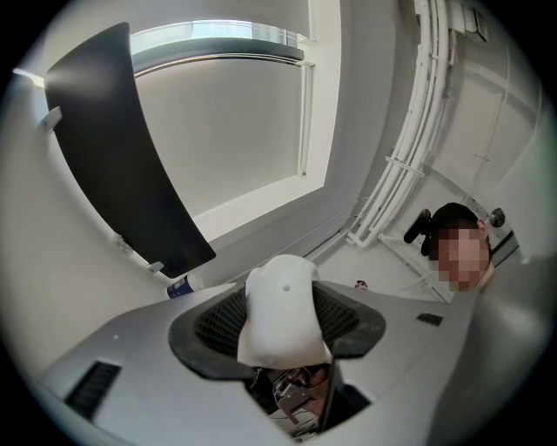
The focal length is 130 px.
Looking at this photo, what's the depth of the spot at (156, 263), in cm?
36.9cm
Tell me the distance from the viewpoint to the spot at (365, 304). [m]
0.051m
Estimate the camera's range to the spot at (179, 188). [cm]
51.5cm
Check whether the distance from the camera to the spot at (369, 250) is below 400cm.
yes
